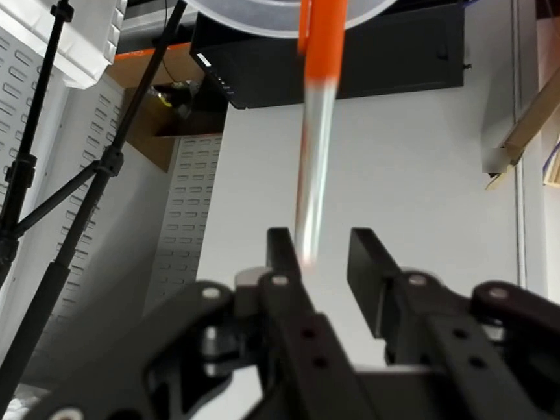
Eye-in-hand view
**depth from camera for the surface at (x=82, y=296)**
~135 cm

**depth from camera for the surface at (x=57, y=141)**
~125 cm

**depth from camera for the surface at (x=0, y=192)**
~112 cm

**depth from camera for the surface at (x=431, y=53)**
~82 cm

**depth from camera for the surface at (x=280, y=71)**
~95 cm

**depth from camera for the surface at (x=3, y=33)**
~112 cm

